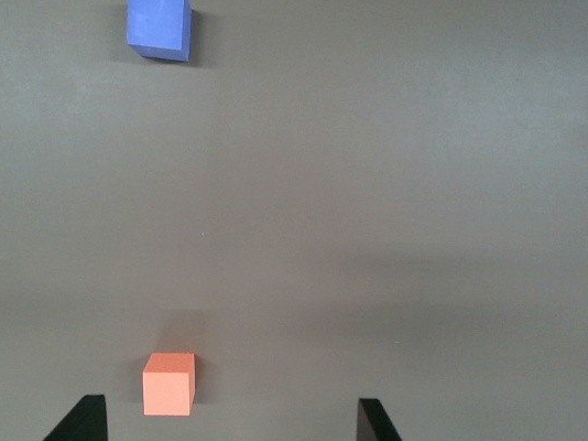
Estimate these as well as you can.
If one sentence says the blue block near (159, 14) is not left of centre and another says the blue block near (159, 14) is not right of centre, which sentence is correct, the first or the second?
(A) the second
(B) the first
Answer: (A)
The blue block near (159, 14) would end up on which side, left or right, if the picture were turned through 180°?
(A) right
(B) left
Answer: (A)
